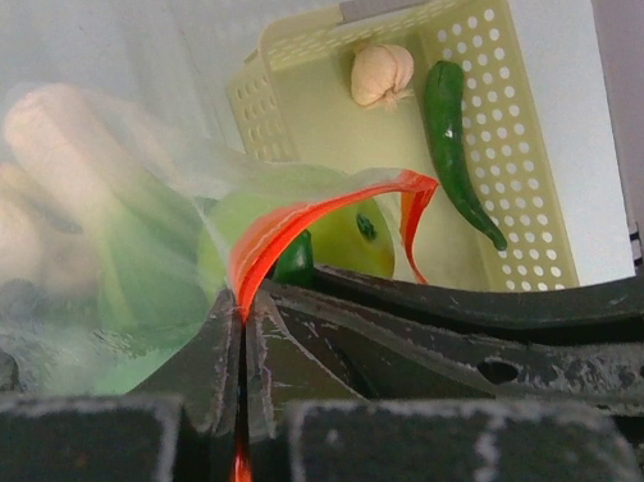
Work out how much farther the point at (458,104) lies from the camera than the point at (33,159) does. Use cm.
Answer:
13.6 centimeters
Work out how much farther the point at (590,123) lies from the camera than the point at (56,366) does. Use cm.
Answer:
27.3 centimeters
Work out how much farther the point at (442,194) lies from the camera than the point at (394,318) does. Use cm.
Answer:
33.9 centimeters
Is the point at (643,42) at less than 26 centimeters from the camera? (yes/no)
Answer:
no
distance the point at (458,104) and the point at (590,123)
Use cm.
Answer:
21.3 centimeters
